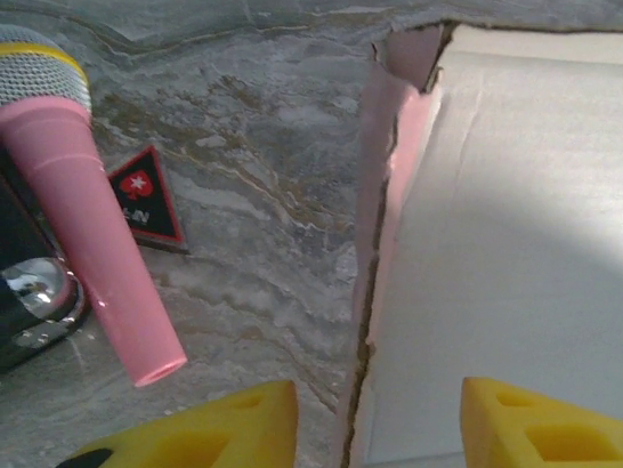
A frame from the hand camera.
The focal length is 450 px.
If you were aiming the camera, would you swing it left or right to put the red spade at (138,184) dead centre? left
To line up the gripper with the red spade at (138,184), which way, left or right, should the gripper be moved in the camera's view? left
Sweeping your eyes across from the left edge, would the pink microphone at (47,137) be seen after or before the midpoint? before
